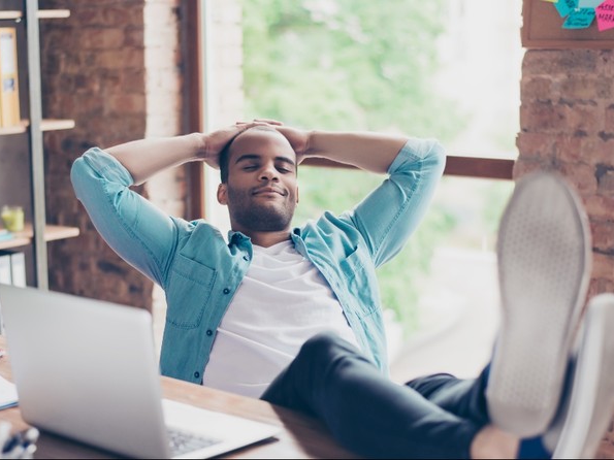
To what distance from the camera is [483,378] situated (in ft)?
4.60

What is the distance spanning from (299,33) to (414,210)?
1646 mm

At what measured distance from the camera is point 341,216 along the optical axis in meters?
2.46

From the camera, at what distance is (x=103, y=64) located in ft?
11.8

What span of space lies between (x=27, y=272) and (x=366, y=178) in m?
1.31

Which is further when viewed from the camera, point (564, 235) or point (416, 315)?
point (416, 315)

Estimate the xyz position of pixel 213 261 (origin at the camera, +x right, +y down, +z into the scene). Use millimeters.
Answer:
(-205, 69, 2250)

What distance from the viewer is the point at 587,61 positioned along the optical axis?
2.68 metres

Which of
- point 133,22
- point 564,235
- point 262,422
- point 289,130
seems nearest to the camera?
point 564,235

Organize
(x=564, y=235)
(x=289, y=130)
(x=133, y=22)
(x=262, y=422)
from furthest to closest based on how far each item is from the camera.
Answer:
1. (x=133, y=22)
2. (x=289, y=130)
3. (x=262, y=422)
4. (x=564, y=235)

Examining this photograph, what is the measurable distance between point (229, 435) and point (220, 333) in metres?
0.68

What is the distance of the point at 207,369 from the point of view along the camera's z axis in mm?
2162

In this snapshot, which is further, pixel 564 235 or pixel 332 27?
pixel 332 27

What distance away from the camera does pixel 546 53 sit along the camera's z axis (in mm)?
2737

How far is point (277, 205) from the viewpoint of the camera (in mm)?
2355

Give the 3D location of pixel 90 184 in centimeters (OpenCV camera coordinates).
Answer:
(-49, -10, 232)

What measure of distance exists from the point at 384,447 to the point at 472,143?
1.91m

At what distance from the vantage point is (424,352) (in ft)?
14.7

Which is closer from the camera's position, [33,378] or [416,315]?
[33,378]

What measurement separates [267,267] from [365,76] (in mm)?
1729

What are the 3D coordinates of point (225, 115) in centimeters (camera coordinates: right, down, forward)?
(-29, -42, 371)

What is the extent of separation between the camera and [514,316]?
1298 mm

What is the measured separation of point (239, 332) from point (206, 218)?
1.59 meters
